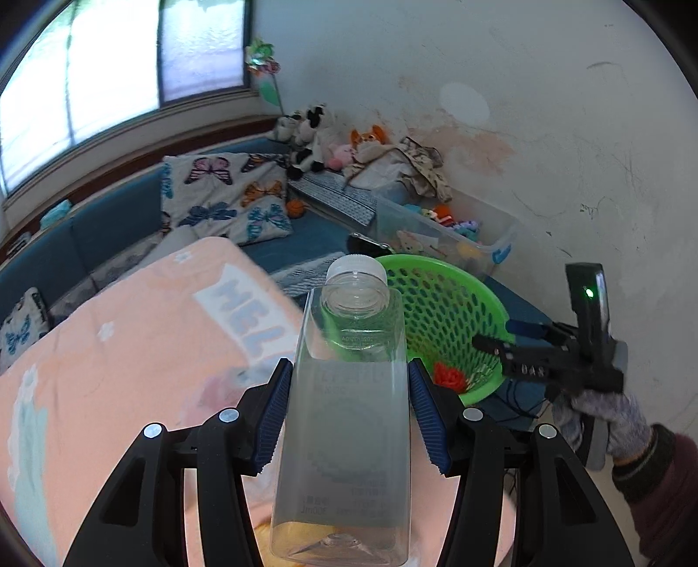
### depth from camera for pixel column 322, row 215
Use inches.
47.1 inches

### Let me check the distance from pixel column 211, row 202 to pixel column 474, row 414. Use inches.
45.1 inches

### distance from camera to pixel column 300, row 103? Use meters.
1.188 meters

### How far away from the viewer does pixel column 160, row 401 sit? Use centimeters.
25.0 centimeters

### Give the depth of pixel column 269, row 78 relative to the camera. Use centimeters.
104.9 centimeters

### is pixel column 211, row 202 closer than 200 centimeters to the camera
yes

